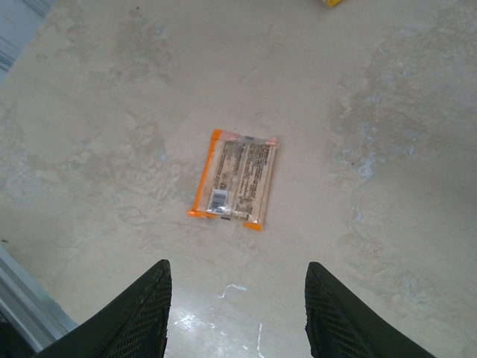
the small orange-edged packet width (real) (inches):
2.8
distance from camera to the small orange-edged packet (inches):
11.7
